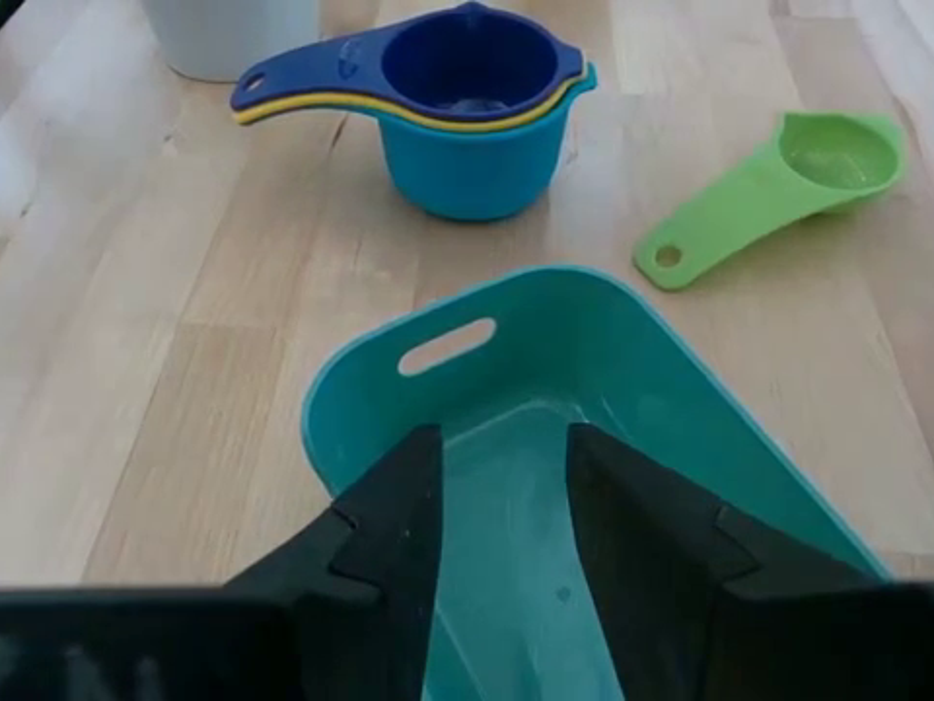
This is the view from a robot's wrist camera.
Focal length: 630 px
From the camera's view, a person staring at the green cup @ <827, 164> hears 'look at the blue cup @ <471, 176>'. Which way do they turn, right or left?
Left
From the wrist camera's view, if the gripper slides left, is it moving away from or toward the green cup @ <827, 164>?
Away from
